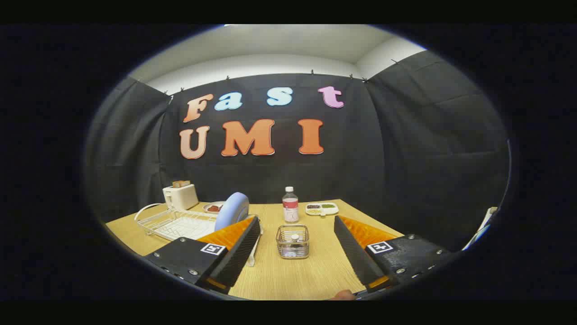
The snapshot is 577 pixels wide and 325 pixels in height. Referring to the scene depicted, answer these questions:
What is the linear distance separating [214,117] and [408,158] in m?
1.248

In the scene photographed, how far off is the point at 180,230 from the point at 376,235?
0.630m

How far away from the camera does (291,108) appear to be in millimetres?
838

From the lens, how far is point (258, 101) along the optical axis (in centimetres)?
82.8

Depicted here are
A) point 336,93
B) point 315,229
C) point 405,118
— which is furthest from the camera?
point 336,93

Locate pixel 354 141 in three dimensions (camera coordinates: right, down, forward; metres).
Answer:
(0.397, -0.198, 0.859)

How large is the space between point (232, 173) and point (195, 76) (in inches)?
44.85

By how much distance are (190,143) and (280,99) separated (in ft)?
2.235

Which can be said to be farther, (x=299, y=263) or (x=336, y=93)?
(x=336, y=93)

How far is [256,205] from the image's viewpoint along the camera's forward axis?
2.618ft

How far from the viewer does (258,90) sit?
0.827m

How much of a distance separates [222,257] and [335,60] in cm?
161.2

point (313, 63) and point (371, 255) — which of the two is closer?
point (371, 255)

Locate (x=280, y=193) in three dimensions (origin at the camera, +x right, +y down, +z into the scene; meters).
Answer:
(-0.067, 0.169, 0.843)

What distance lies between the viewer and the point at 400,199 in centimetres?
72.9

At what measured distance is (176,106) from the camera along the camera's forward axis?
79.1 centimetres

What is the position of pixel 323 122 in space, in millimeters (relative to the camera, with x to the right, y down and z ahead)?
(197, -325, 849)

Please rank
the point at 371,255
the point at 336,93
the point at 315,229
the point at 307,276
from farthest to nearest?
the point at 336,93, the point at 315,229, the point at 307,276, the point at 371,255

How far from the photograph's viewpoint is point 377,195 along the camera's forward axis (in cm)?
86.5

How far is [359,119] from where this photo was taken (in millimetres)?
857

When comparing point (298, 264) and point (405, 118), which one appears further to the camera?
point (405, 118)

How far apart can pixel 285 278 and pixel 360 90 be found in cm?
123.9

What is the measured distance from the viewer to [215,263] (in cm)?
5.4
